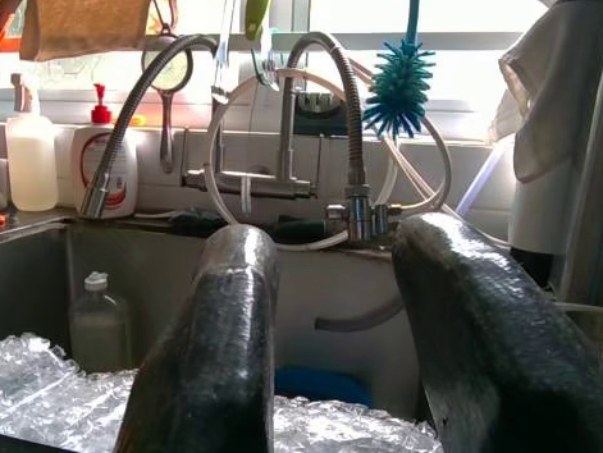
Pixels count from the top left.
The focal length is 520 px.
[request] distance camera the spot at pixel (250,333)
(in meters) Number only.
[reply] 0.063
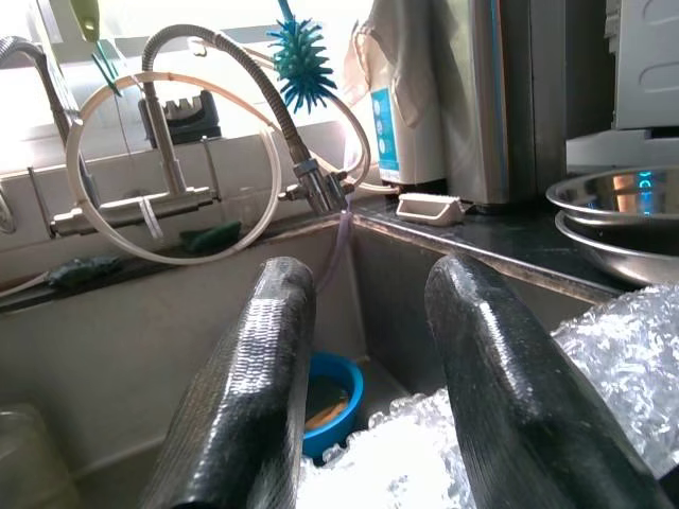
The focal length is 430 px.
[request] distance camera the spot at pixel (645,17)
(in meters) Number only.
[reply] 0.548
